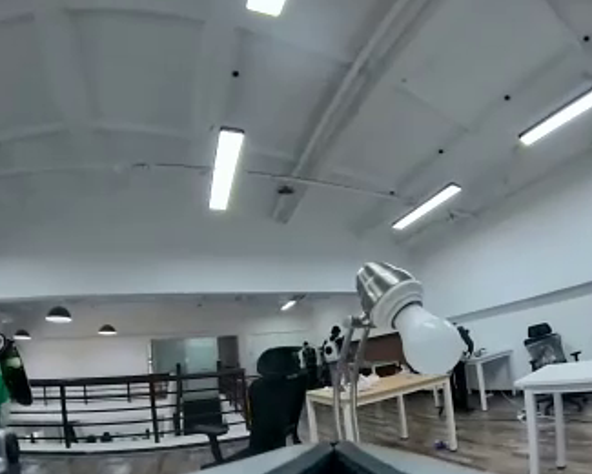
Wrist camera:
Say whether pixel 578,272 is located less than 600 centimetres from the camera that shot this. yep
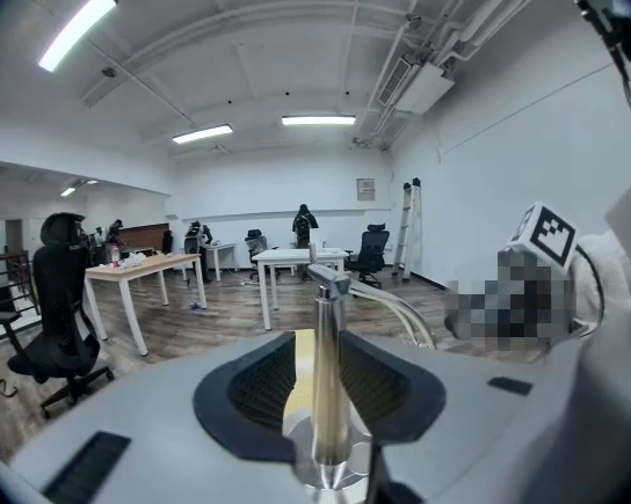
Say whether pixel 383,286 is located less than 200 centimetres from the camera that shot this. nope
